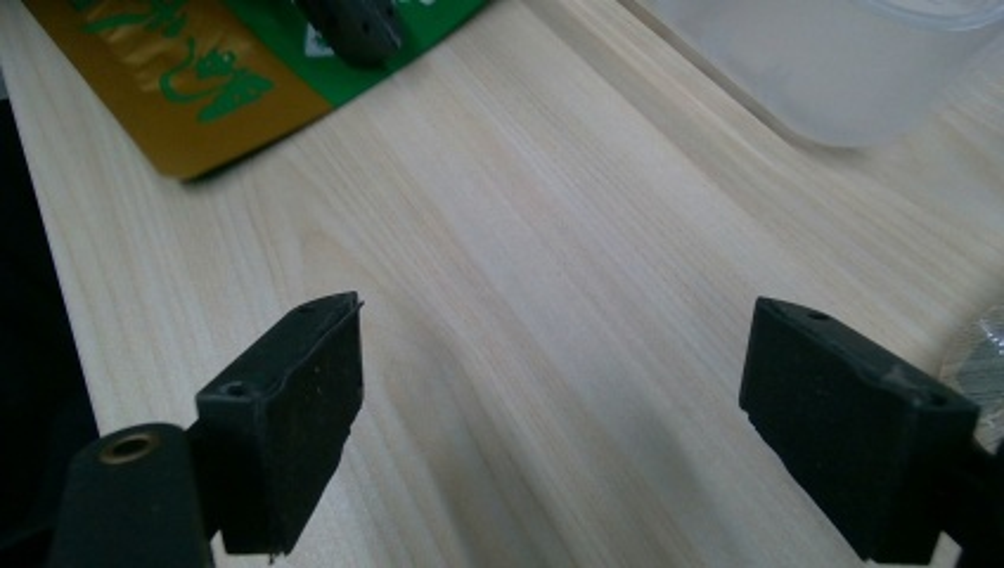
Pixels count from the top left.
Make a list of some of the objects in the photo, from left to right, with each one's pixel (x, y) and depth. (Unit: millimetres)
- green and brown bag: [197, 86]; 184 mm
- clear plastic container: [829, 72]; 137 mm

